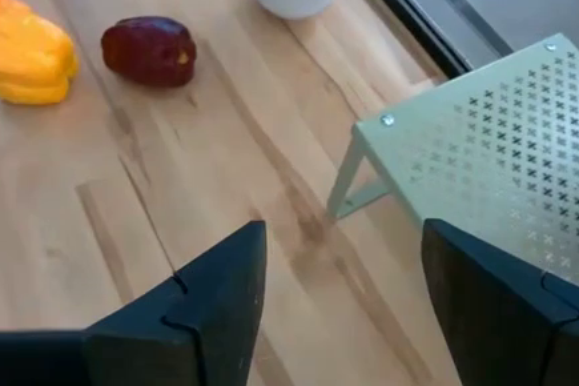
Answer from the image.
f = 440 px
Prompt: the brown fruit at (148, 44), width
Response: Approximately 8.4 cm

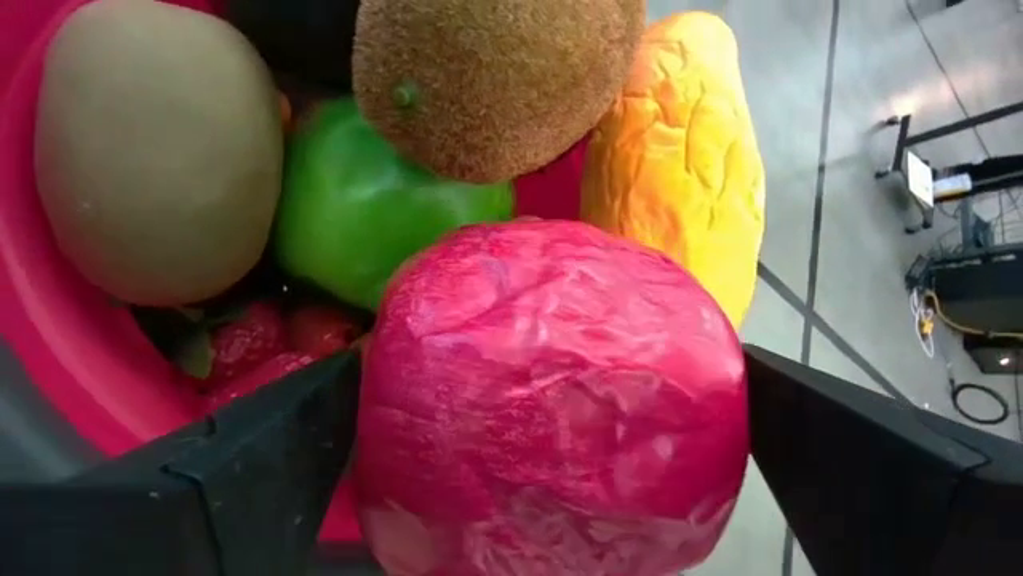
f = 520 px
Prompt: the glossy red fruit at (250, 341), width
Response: Approximately 1.4 cm

